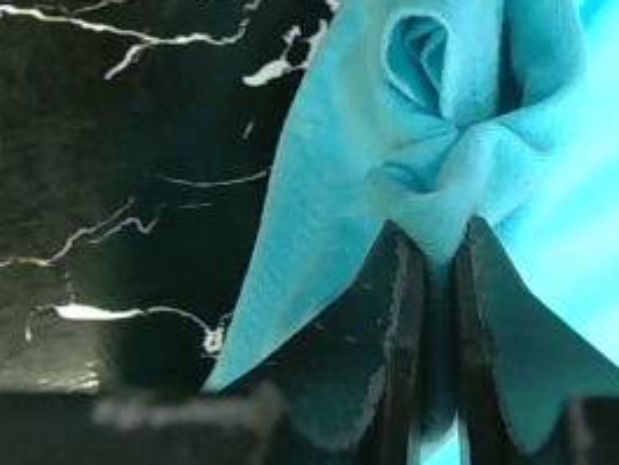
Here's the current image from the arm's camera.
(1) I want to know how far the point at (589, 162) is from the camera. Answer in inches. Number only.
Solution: 9.3
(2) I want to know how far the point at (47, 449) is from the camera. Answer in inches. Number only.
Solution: 1.4
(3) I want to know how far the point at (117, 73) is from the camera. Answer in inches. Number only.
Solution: 8.3
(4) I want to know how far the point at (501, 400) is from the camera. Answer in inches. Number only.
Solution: 3.1
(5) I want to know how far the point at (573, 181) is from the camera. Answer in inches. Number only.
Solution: 9.3
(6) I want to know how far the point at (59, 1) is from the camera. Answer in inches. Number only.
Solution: 8.0
